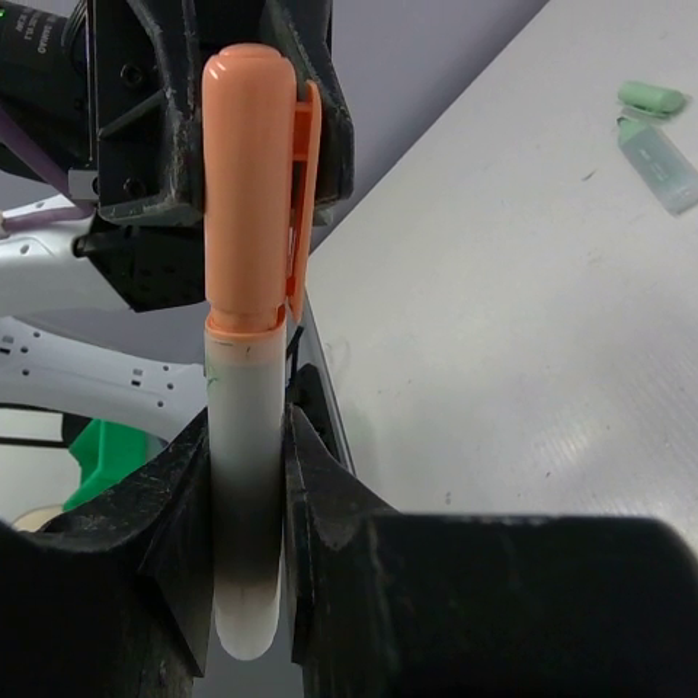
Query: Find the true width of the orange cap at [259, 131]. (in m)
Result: Somewhere near 0.018 metres.
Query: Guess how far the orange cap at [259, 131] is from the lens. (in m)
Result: 0.085 metres.
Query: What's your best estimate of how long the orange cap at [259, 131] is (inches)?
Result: 1.8 inches.
